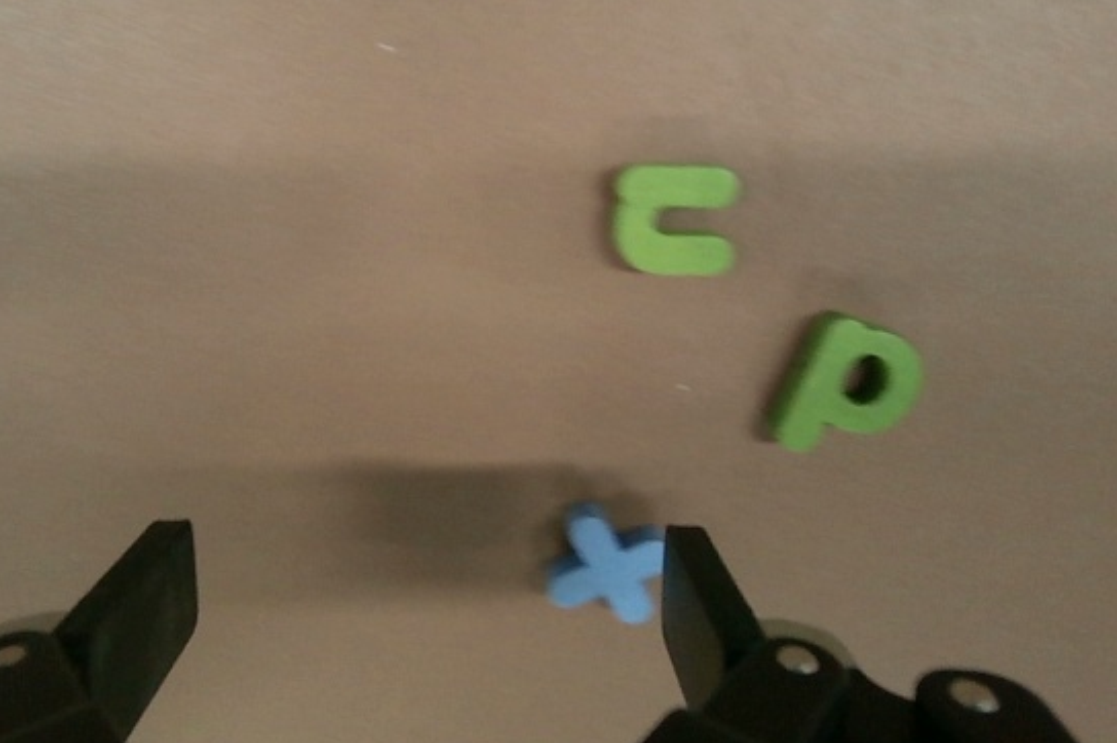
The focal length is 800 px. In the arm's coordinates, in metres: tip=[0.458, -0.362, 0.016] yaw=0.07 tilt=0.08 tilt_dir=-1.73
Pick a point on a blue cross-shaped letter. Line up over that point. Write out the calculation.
Blue cross-shaped letter: pixel (610, 567)
Where the gripper would land: (436, 516)
Offset right in the image ≈ 0.040 m
Offset up in the image ≈ -0.011 m
Image right, in the arm's axes = (cos(yaw), sin(yaw)) = (cos(0.07), sin(0.07)) = (0.998, 0.070)
Image up, in the arm's axes = (-sin(yaw), cos(yaw)) = (-0.070, 0.998)
Move = offset right × image right + offset up × image up = 0.040 × (0.998, 0.070) + (-0.011) × (-0.070, 0.998) = (0.041, -0.008) m
Goal = tip + move = (0.458, -0.362) + (0.041, -0.008) = (0.499, -0.370) m
Length of the move = √(0.041² + (-0.008)²) = 0.042 m
Lined up to begin with (within 0.02 m)? 0.042 ≥ 0.02, so no
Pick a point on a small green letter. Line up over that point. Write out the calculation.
Small green letter: pixel (857, 374)
Where the gripper would land: (436, 516)
Offset right in the image ≈ 0.096 m
Offset up in the image ≈ 0.033 m
Image right, in the arm's axes = (cos(yaw), sin(yaw)) = (cos(0.07), sin(0.07)) = (0.998, 0.070)
Image up, in the arm's axes = (-sin(yaw), cos(yaw)) = (-0.070, 0.998)
Move = offset right × image right + offset up × image up = 0.096 × (0.998, 0.070) + 0.033 × (-0.070, 0.998) = (0.093, 0.040) m
Goal = tip + move = (0.458, -0.362) + (0.093, 0.040) = (0.551, -0.322) m
Length of the move = √(0.093² + 0.040²) = 0.101 m
Lined up to begin with (within 0.02 m)? 0.101 ≥ 0.02, so no
